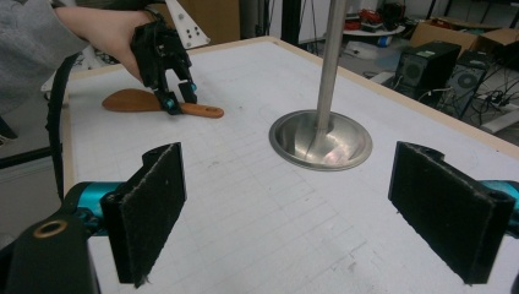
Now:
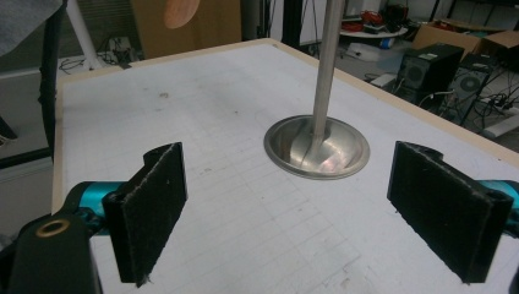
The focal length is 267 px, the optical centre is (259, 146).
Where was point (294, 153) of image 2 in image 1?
[298, 146]
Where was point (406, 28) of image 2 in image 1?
[404, 26]
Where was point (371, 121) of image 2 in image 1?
[373, 116]
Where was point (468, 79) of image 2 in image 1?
[465, 76]
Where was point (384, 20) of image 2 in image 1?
[382, 18]
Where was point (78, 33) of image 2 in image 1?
hidden
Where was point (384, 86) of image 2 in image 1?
[383, 83]
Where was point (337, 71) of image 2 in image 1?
[339, 68]
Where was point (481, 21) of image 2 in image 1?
[478, 19]
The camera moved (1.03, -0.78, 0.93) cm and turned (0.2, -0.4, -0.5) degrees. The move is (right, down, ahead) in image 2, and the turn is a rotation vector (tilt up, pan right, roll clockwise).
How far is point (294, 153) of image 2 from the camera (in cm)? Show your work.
Same point in image 1: (298, 146)
Lens distortion: small
With the camera's turn undone = (298, 146) rotated by (-0.2, 0.4, 0.5) degrees = (300, 147)
Disparity in x = 300 - 294 = 6 px, too small to triangulate
Depth ≈ 35.4 cm
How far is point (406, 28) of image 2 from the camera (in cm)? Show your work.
Same point in image 1: (404, 26)
Lens distortion: small
With the camera's turn undone = (404, 26) rotated by (-0.2, 0.4, 0.5) degrees = (407, 28)
Disparity in x = 407 - 406 = 1 px, too small to triangulate
Depth ≈ 309.2 cm
